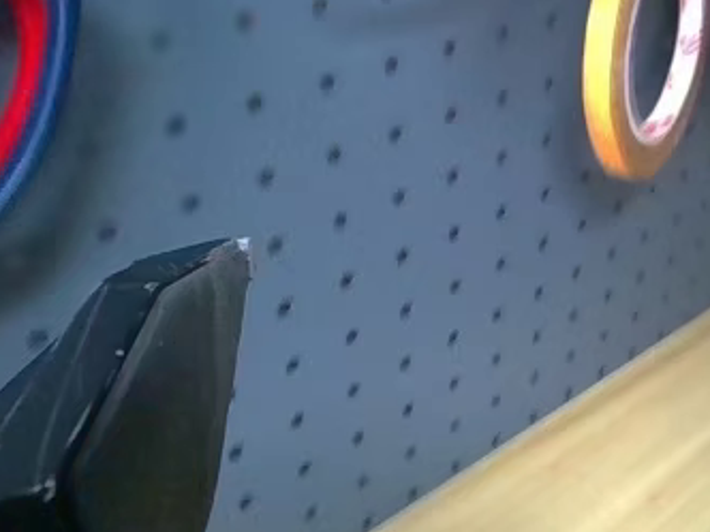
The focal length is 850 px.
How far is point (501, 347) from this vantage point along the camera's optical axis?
0.386m

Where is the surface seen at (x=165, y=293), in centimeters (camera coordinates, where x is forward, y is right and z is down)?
(8.3, -1.8, 0.3)

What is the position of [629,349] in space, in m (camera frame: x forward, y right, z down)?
(0.447, 0.148, 0.046)

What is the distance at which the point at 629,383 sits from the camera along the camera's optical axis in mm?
420

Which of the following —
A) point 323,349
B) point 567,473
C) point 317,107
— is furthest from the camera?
point 567,473

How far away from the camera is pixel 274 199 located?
27.8 centimetres

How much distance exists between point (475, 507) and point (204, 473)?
298 mm

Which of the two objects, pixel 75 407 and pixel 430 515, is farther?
pixel 430 515

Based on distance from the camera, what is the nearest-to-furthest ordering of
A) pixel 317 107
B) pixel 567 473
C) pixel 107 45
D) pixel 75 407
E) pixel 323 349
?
pixel 75 407 < pixel 107 45 < pixel 317 107 < pixel 323 349 < pixel 567 473

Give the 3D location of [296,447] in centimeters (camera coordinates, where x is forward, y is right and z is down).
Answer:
(33.9, -2.2, 7.0)

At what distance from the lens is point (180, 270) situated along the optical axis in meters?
0.090

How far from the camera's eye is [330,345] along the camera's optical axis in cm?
32.3

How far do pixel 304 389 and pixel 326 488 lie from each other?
5.7cm

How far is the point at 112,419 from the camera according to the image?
0.233ft

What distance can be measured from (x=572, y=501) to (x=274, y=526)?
0.413 ft

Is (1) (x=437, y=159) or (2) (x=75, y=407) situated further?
(1) (x=437, y=159)

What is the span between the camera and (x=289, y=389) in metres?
0.321

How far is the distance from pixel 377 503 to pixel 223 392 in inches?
11.82

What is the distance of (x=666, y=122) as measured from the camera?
0.339 m

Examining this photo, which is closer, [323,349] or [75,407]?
[75,407]

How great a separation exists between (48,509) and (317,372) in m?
0.262

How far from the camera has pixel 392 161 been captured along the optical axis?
0.298m

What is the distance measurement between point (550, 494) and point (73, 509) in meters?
0.332
